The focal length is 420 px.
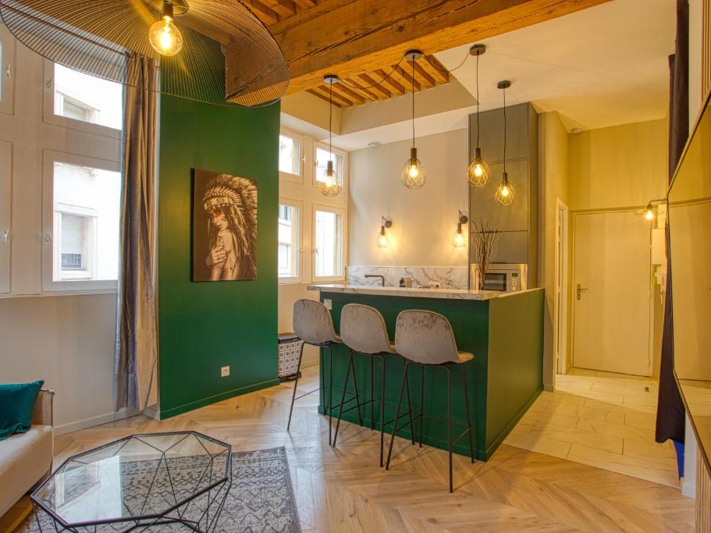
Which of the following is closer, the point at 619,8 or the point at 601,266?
the point at 619,8

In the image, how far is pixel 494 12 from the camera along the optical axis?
259cm

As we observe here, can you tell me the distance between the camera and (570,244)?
5470mm

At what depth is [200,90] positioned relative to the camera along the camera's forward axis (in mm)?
1639

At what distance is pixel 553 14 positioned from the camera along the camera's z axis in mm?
2621

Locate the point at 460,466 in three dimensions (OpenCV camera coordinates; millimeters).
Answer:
(699, 1328, 2779)

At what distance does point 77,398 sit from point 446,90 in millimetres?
4836

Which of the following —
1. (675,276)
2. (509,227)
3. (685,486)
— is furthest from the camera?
(509,227)

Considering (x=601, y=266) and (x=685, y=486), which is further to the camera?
(x=601, y=266)

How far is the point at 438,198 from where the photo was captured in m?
5.74

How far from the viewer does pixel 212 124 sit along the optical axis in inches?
154

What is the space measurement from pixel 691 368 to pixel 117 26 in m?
2.04

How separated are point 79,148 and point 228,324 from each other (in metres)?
1.94

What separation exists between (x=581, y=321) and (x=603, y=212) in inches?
55.7

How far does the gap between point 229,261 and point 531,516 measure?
10.3 feet

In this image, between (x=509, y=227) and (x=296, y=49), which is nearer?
(x=296, y=49)

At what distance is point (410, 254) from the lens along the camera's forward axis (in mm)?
6015

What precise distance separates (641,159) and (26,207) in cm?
615

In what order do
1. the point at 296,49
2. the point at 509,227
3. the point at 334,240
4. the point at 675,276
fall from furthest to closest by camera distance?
the point at 334,240 > the point at 509,227 > the point at 296,49 > the point at 675,276

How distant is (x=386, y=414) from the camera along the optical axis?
3.30 m

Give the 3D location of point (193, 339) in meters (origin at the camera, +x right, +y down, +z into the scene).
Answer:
(-1.47, 0.66, 3.79)

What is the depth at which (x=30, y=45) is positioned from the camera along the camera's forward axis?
1304 millimetres

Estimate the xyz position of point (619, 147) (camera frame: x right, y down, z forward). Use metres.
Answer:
(3.20, -1.45, 5.09)
